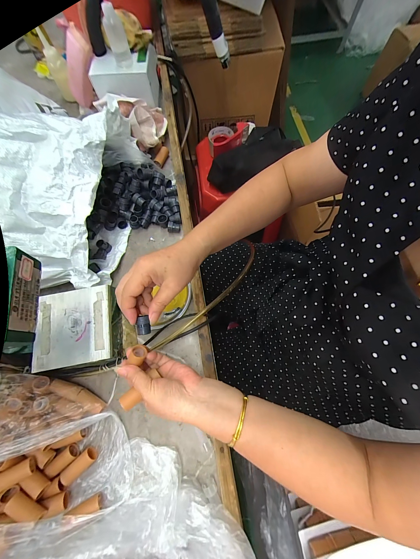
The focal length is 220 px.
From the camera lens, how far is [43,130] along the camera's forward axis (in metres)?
0.339

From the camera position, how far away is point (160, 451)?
32.0cm

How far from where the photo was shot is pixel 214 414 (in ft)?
0.816

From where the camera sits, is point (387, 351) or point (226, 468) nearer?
point (387, 351)

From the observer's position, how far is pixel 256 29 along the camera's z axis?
572 millimetres

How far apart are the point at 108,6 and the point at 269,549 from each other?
1155 mm

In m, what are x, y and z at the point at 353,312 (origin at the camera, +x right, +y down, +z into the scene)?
(0.124, 0.028, 0.186)

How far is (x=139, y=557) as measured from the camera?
240 millimetres

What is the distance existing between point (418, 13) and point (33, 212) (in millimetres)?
2635

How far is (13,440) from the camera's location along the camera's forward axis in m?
0.285

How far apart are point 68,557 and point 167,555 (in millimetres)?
134

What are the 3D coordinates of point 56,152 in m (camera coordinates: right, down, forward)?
(-0.237, -0.196, 0.332)

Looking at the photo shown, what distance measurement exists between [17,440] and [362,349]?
1.398ft

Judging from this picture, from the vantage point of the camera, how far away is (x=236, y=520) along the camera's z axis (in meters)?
0.275

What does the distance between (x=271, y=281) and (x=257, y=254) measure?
0.104 meters

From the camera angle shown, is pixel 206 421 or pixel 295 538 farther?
pixel 295 538

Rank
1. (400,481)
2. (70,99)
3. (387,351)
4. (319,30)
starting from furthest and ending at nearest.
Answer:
(319,30), (70,99), (400,481), (387,351)

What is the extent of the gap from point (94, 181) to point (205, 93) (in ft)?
2.121

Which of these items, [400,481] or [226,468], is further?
[226,468]

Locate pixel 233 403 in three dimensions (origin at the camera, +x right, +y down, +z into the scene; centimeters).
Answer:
(2.8, 14.9, 25.8)

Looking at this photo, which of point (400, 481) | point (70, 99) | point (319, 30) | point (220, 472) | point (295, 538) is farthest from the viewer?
point (319, 30)

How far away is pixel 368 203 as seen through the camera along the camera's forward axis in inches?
7.16

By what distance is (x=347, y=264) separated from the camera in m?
0.199
